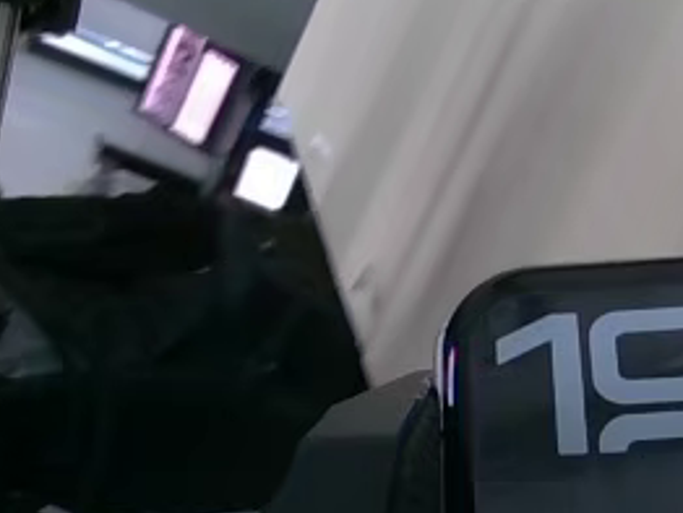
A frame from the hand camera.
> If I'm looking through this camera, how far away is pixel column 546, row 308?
Around 3.9 inches
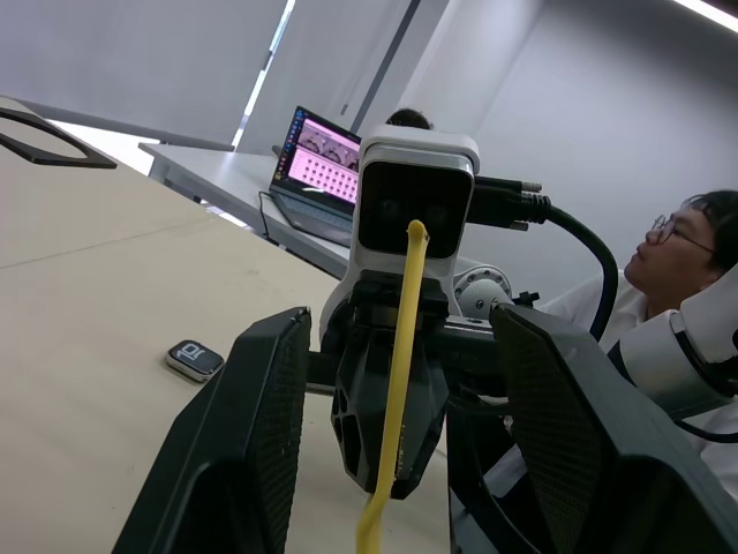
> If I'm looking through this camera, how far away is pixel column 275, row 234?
Around 41.2 inches
